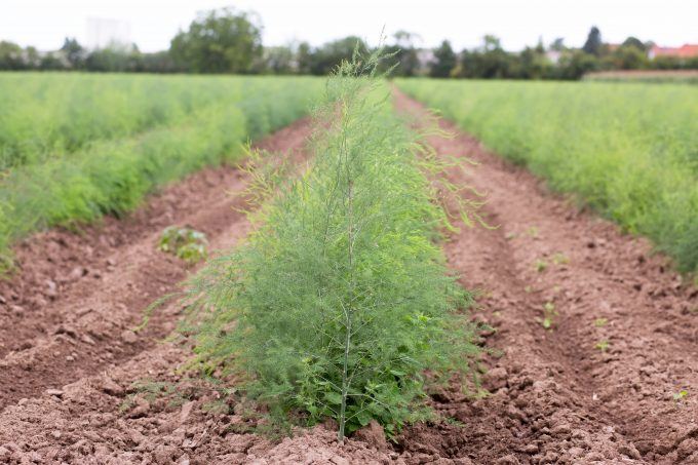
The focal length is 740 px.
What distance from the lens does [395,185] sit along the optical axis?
4734 mm

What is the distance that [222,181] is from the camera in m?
15.2

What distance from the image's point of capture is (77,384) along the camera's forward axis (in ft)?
17.4

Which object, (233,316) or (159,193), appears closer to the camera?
(233,316)

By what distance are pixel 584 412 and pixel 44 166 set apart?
7.50 m

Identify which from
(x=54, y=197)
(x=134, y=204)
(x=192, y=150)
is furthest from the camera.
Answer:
(x=192, y=150)

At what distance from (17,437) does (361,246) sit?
231 centimetres

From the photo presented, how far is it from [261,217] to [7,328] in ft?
10.0

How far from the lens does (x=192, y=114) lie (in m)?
19.9

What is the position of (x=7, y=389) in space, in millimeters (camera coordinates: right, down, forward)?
(-2433, 1120, 5270)

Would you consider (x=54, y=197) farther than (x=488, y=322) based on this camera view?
Yes

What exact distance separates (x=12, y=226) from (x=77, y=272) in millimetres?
912

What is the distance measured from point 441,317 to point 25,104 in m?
11.2

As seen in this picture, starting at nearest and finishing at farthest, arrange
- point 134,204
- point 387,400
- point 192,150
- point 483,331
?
point 387,400 → point 483,331 → point 134,204 → point 192,150

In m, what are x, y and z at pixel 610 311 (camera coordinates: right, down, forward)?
(2.53, 0.77, 7.17)

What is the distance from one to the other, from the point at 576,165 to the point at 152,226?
6826 mm

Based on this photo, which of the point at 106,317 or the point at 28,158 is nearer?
the point at 106,317

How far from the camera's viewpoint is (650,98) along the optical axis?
19484 mm

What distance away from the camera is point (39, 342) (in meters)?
6.17

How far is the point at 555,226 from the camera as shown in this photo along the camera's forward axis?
10922 mm

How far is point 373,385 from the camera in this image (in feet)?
13.1

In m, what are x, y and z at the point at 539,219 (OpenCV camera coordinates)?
(2.91, -0.20, 11.31)

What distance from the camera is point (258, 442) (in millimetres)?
4207
